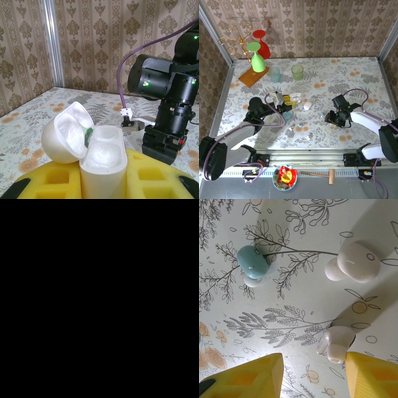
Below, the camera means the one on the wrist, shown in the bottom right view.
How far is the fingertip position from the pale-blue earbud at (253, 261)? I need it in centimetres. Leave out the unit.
6.9

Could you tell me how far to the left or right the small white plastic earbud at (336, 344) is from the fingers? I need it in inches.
0.5 to the right

